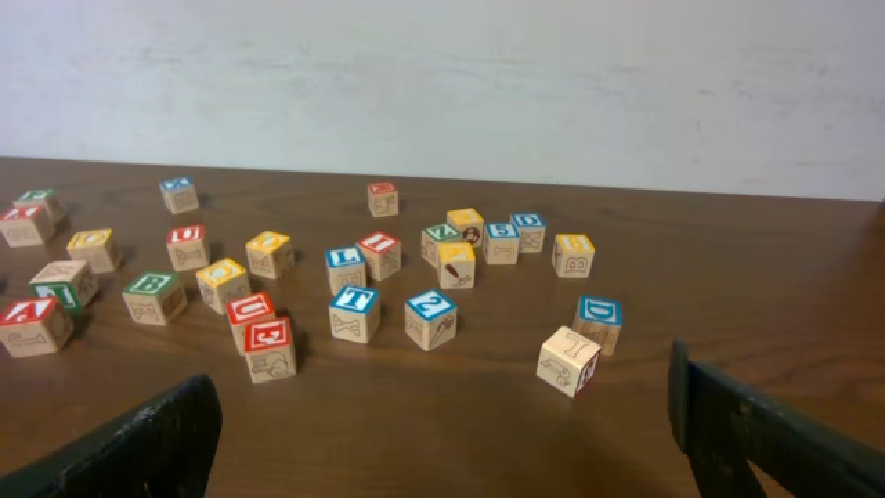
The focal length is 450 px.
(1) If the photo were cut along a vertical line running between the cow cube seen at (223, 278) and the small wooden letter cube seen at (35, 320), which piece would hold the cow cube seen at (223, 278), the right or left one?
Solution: Right
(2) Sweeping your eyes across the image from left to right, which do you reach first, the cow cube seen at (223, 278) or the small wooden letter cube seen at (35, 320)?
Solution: The small wooden letter cube
